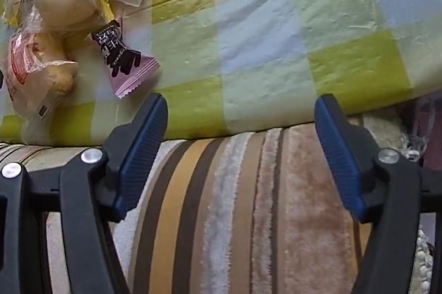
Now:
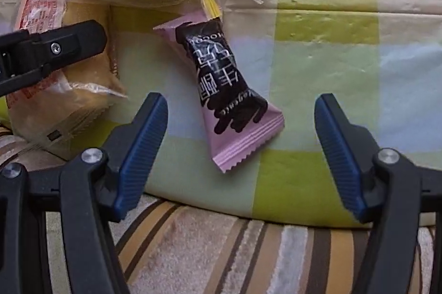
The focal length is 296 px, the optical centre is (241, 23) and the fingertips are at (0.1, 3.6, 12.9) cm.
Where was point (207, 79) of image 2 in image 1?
[105, 50]
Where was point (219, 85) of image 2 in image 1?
[110, 50]
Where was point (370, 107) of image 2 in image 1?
[213, 46]
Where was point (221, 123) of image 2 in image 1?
[114, 70]
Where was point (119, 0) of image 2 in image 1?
[63, 28]
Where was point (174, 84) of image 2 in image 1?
[101, 69]
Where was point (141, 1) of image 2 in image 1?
[76, 25]
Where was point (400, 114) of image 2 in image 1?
[234, 45]
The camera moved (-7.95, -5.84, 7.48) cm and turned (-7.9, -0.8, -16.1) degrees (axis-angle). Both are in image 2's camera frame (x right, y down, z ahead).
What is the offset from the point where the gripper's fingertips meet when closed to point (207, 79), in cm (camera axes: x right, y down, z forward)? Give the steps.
Same point in image 1: (105, 50)
Lens distortion: large, but it has little effect on this depth
Without the rotation = (105, 50) rotated by (7.9, 0.8, 16.1) degrees = (113, -29)
Parallax in y = -29 - 79 = -108 px
Pixels from centre = -29 - 23 = -52 px
Depth = (focal length × move down - pixels from centre × move ahead) / parallax = (296 × (-5.84) - (-52) × 7.48) / (-108) = (-1728.64 - (-388.96)) / (-108) = -1339.68 / (-108) = 12.4 cm
Right of the camera = (x - centre x) × depth / focal length = (207 - 241) × 12.4 / 296 = -1.4 cm
Down from the camera = (y - centre y) × depth / focal length = (79 - 23) × 12.4 / 296 = 2.3 cm
From the fingertips = (right, down, depth) - fingertips = (-1.4, 2.3, 12.4) - (0.1, 3.6, 12.9) = (-1.5, -1.3, -0.5) cm
Would the fingertips close on that exact spot? maybe
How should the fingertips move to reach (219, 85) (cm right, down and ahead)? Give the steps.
Same point in image 1: (110, 50)
Lens distortion: large, but it has little effect on this depth
Without the rotation = (110, 50) rotated by (7.9, 0.8, 16.1) degrees = (118, -27)
Parallax in y = -27 - 85 = -112 px
Pixels from centre = -27 - 23 = -50 px
Depth = (focal length × move down - pixels from centre × move ahead) / parallax = (296 × (-5.84) - (-50) × 7.48) / (-112) = (-1728.64 - (-374)) / (-112) = -1354.64 / (-112) = 12.1 cm
Right of the camera = (x - centre x) × depth / focal length = (219 - 241) × 12.1 / 296 = -0.9 cm
Down from the camera = (y - centre y) × depth / focal length = (85 - 23) × 12.1 / 296 = 2.5 cm
From the fingertips = (right, down, depth) - fingertips = (-0.9, 2.5, 12.1) - (0.1, 3.6, 12.9) = (-1.0, -1.1, -0.8) cm
Would the fingertips close on that exact spot? maybe
